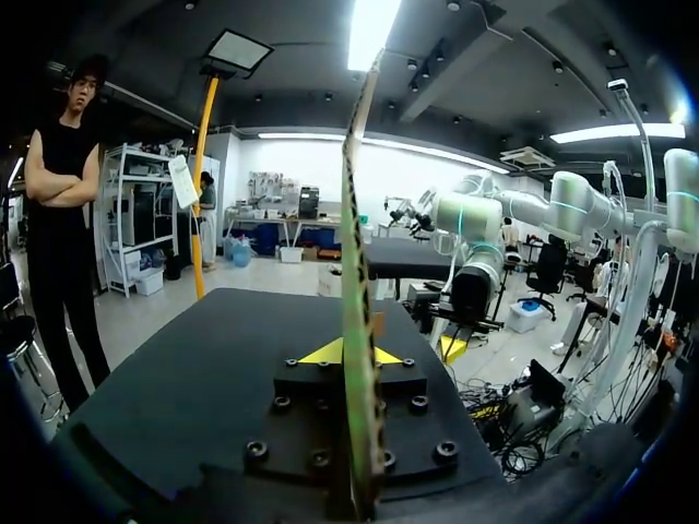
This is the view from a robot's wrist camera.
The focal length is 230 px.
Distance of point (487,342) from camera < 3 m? Yes
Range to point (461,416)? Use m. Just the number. 0.29
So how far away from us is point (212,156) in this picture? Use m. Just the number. 3.91
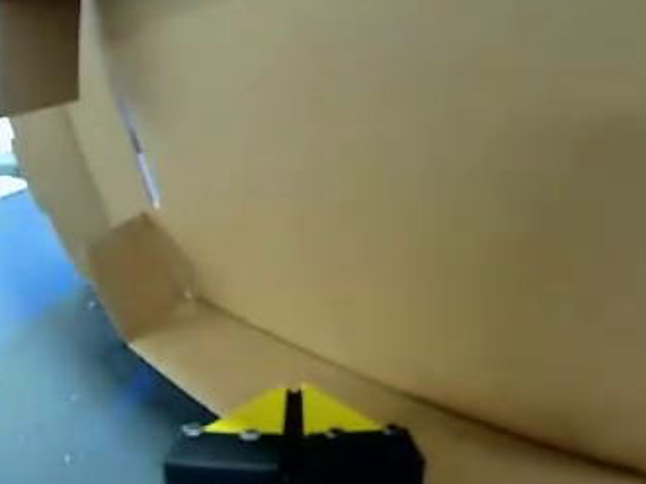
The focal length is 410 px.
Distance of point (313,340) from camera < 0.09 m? No
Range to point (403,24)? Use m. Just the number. 0.07
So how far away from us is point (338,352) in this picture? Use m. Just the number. 0.12
